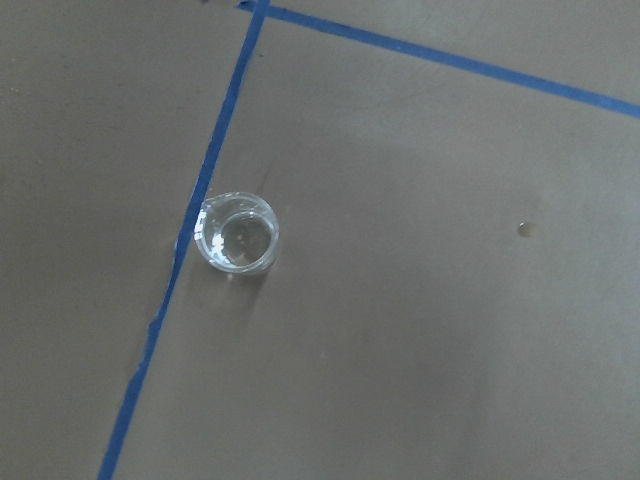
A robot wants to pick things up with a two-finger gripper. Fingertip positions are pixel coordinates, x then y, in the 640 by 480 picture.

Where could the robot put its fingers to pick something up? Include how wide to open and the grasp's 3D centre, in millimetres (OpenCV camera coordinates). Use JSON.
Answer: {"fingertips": [[183, 242], [225, 234]], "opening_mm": 31, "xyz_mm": [-85, 0, 339]}

